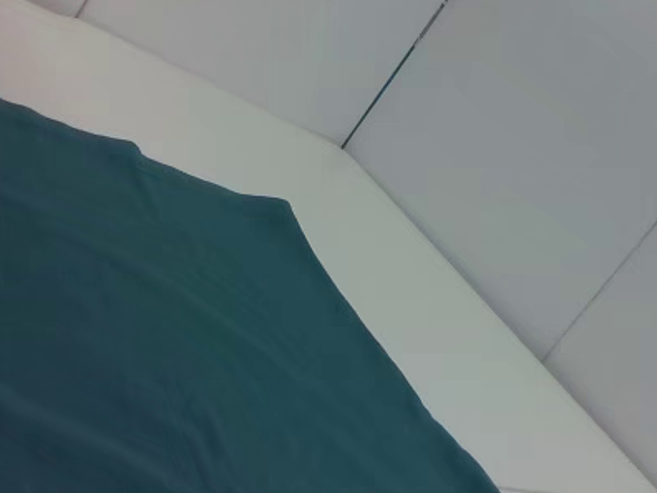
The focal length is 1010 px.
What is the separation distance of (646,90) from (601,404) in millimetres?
321

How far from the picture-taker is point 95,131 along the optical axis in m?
0.764

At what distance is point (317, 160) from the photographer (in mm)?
1140

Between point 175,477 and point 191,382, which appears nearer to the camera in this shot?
point 175,477

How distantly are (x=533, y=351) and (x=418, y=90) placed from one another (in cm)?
36.1

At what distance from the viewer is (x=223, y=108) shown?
1.066 meters

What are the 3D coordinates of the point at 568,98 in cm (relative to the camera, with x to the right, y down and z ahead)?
(25.7, -15.9, 108.0)

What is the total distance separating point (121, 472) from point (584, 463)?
1.697 ft

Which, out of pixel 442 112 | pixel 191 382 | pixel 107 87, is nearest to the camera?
pixel 191 382

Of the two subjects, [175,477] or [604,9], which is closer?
[175,477]

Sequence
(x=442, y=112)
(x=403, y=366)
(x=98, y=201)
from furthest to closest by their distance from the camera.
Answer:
1. (x=442, y=112)
2. (x=403, y=366)
3. (x=98, y=201)

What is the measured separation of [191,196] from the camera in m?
0.768

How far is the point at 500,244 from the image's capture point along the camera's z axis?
1.099m

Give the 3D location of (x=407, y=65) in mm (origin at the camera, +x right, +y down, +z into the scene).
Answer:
(97, -222, 1236)

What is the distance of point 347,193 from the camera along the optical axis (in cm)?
110.6

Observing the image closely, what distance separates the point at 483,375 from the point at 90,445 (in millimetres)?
498

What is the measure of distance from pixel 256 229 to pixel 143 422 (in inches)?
13.20

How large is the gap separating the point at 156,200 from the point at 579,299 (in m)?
0.491

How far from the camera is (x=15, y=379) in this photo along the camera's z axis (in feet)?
1.441

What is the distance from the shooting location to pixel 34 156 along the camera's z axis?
2.135ft

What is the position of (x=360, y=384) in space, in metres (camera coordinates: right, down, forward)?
(0.022, 0.092, 0.671)

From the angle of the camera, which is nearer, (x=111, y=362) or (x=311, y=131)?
(x=111, y=362)

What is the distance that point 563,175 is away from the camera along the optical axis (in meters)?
1.066
